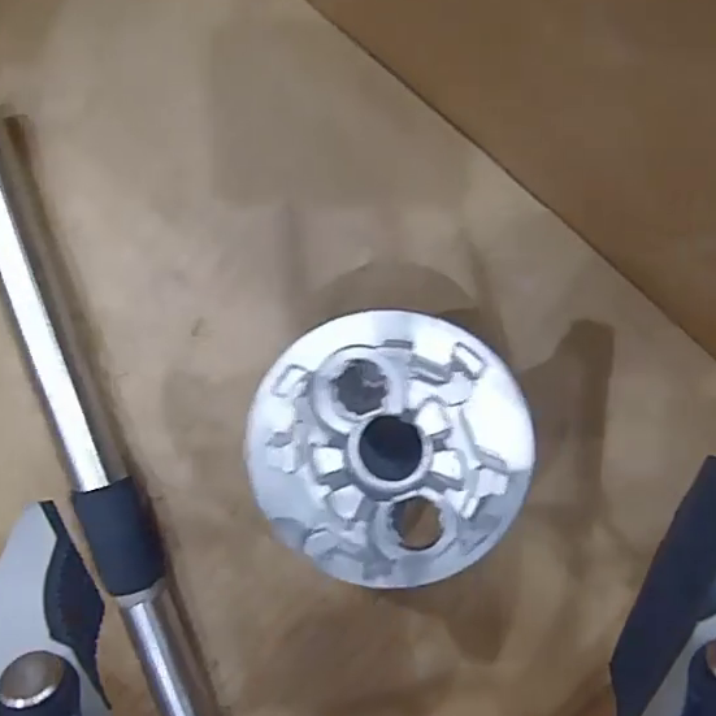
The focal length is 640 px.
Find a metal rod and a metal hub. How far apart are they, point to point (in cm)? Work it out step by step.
Metal rod: pixel (4, 198), depth ≈ 16.0 cm
Metal hub: pixel (391, 432), depth ≈ 14.4 cm
Gap across the image ≈ 11.6 cm
Depth gap = 16.0 − 14.4 = 1.6 cm
Total distance = √(gap across the image² + depth gap²) = √(11.6² + 1.6²) = 11.7 cm
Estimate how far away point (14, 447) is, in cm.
19.5
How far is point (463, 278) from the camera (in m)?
0.172
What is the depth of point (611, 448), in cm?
18.3
